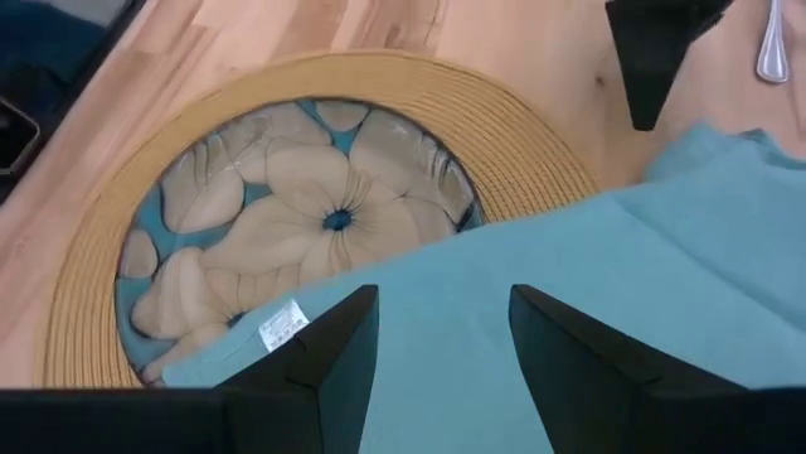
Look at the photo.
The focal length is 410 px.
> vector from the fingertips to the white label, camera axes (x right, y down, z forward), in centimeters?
(-7.6, 3.1, 11.4)
